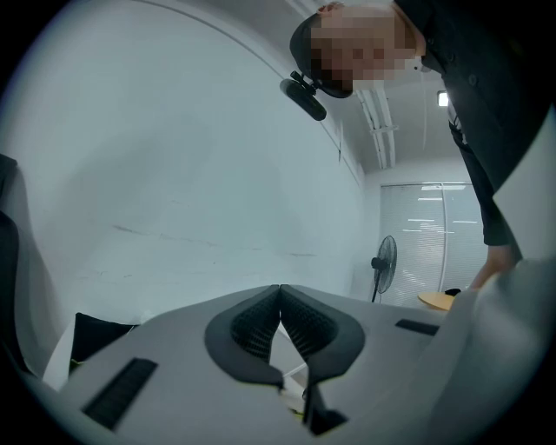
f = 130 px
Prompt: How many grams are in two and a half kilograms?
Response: 2,500 grams

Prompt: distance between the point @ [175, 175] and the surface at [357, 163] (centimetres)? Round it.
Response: 221

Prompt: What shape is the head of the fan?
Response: The fan's head is round.

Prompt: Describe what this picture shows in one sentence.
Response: A fisheye view from a gripper shows its dark jaws over a pale surface in a white room, with a person in dark clothing leaning in from the right.

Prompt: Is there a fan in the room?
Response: Yes, there is.

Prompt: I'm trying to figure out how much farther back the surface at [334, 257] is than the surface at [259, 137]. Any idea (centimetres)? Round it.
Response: 58

